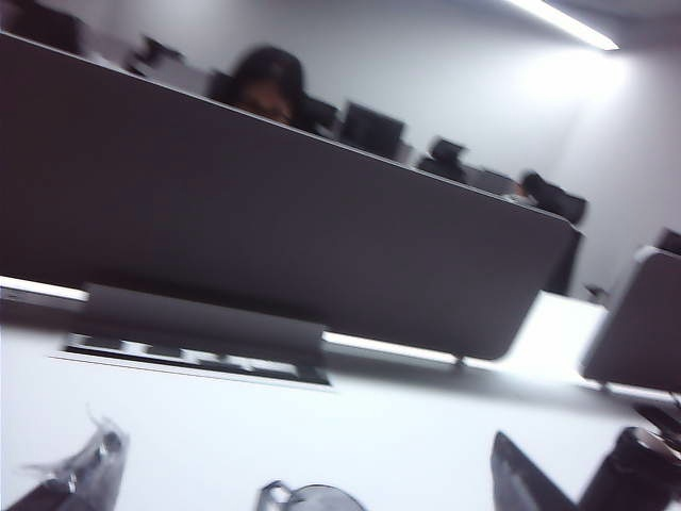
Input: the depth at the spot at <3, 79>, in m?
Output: 0.583 m or so.
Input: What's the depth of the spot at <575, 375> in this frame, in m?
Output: The camera is 1.128 m from the spot at <575, 375>.
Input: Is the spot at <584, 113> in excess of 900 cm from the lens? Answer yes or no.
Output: No.
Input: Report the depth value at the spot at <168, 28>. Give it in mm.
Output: 3304 mm from the camera.
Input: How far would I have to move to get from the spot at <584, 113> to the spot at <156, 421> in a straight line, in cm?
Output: I get 401.4 cm.
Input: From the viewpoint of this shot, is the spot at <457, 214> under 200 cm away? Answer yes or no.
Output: Yes.
